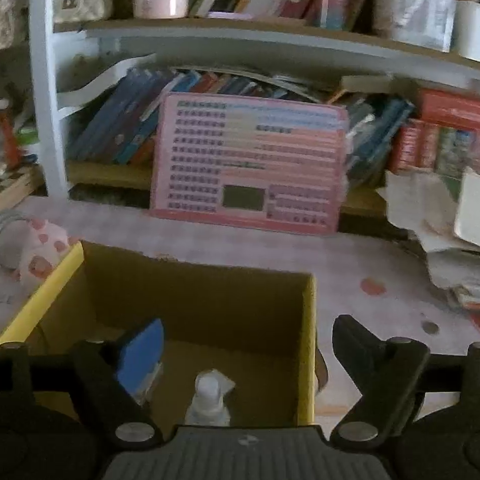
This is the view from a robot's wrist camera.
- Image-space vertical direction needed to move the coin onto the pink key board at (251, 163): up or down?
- up
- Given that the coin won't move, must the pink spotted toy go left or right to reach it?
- right
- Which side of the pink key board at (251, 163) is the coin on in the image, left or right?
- right
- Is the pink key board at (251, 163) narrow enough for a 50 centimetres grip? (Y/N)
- Y
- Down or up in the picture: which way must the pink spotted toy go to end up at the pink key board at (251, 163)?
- up
